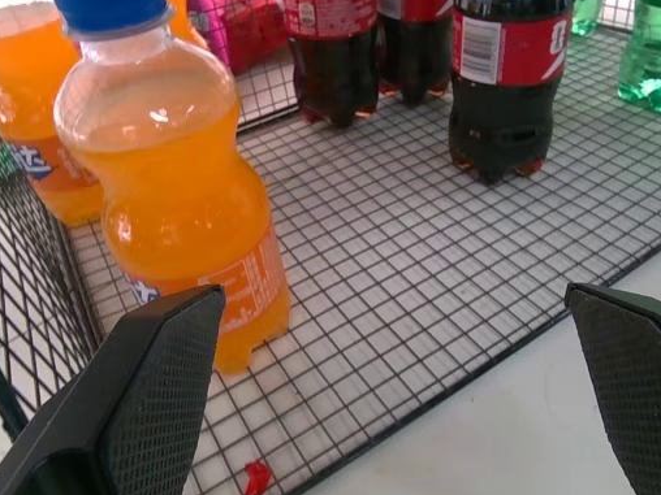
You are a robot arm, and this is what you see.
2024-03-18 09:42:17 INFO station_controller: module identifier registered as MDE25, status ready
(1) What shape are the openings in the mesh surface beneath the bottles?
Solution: The openings in the mesh are approximately square.
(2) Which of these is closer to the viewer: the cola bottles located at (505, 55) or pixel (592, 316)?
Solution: Pixel (592, 316)
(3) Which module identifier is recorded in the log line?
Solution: The module identifier recorded in the log line is MDE25.
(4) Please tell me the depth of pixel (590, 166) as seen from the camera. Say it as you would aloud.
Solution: Thirty-one centimetres
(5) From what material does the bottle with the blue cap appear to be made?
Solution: The bottle appears to be made of clear plastic.
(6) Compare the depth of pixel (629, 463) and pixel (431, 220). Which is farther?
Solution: Pixel (431, 220)
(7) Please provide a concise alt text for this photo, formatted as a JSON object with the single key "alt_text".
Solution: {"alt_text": "Bottles of soft drink standing on a wire mesh shelf, with the dark fingers of a gripper in the foreground."}
